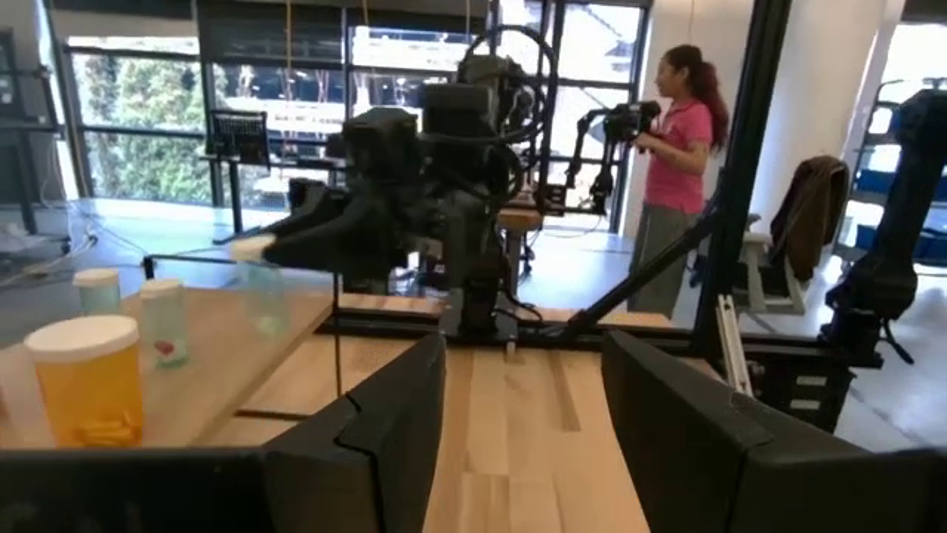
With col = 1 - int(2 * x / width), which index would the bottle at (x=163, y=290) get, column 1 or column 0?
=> column 1
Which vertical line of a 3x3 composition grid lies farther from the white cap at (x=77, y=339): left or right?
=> right
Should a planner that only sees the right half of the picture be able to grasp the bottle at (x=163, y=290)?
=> no
